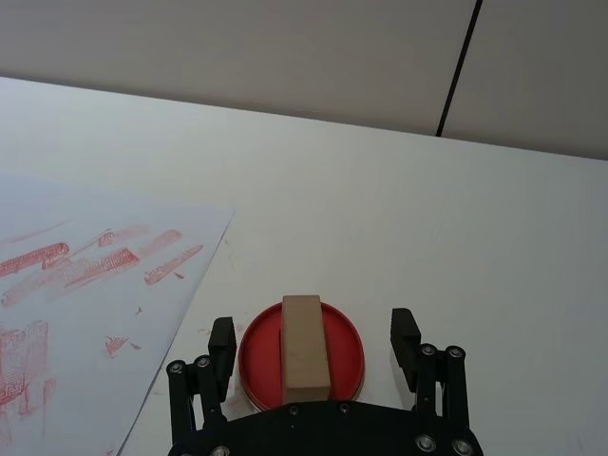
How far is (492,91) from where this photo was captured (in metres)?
0.300

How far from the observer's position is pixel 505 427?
0.178 metres

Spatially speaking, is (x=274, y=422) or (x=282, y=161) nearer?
(x=274, y=422)

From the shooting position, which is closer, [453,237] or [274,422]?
[274,422]

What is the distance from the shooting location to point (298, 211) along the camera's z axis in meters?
0.277

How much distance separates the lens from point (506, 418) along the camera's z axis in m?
0.181

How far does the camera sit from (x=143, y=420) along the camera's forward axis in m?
0.178

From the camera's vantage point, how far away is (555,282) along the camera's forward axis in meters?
0.236

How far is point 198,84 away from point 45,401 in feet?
0.958

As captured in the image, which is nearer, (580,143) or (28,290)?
(28,290)

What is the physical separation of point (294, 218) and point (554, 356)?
0.178 m

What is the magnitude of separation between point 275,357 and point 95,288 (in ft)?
0.408

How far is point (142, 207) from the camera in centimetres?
27.7

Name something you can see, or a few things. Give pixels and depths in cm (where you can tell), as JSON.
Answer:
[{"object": "paper", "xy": [86, 286], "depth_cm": 23.0}, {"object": "stamp", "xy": [304, 351]}]

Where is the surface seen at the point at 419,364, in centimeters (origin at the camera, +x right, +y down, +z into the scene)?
(4.6, 5.4, 14.8)

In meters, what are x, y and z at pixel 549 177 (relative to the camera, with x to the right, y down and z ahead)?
(0.199, -0.041, 0.299)

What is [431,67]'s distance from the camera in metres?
0.299

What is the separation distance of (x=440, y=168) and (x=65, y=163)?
1.020 ft
